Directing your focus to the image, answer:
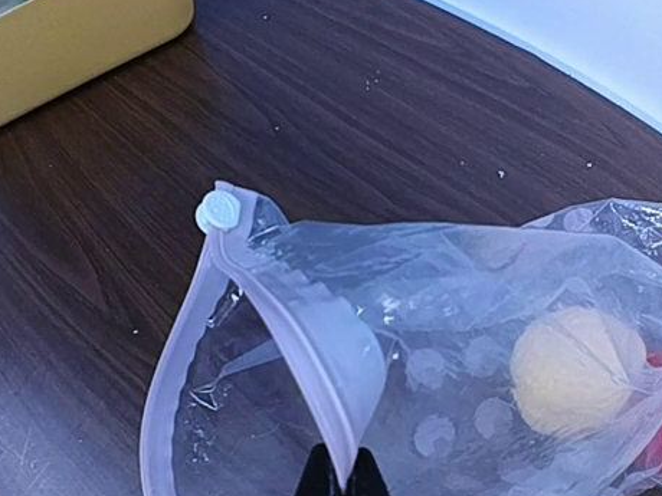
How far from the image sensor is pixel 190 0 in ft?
1.337

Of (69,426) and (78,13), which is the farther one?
(78,13)

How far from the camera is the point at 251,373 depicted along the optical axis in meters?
0.294

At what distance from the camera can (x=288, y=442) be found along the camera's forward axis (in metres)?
0.276

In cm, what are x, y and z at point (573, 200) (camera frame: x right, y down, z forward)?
(19.1, -3.5, 35.2)

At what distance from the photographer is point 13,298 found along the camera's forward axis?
1.014ft

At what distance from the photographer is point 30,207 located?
1.134ft

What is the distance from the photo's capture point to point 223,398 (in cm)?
28.5

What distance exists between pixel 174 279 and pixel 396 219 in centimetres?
16.0

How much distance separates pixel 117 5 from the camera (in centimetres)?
35.0

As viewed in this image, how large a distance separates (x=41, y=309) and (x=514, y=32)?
1.677 feet

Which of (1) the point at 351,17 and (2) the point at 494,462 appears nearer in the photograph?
(2) the point at 494,462

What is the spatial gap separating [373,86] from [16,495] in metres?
0.419

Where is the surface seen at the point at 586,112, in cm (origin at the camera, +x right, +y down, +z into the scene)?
(23.7, -12.2, 39.7)

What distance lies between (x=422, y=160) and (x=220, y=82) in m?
0.190

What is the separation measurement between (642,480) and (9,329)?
444 millimetres

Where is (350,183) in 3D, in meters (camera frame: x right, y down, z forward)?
(0.014, -0.048, 0.357)

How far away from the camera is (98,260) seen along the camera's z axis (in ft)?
1.069

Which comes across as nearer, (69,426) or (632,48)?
(69,426)

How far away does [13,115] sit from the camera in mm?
375

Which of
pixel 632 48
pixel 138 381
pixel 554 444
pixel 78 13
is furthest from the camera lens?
pixel 632 48

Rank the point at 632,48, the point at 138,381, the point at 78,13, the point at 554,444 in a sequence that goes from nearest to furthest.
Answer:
1. the point at 554,444
2. the point at 138,381
3. the point at 78,13
4. the point at 632,48

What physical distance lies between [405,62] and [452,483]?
348 millimetres
